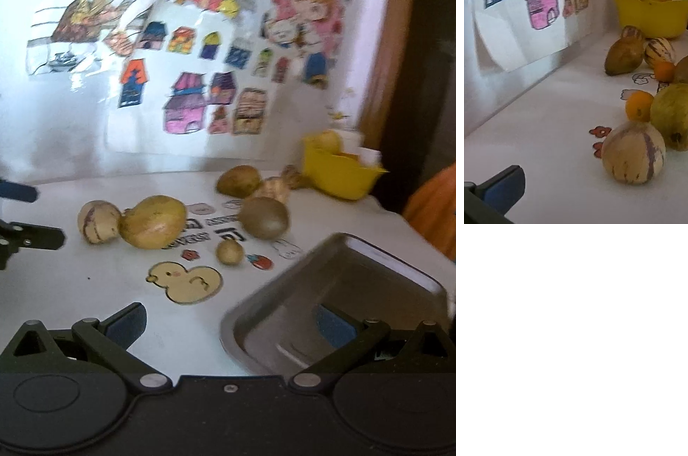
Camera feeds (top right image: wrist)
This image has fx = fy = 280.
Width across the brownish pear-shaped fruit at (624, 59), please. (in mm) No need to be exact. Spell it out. Fifty-six millimetres
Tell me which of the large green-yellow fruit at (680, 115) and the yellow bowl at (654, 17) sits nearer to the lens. The large green-yellow fruit
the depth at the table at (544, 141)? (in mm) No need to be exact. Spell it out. Two hundred forty-six millimetres
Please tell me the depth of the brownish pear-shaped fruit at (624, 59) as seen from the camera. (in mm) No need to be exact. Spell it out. Four hundred three millimetres
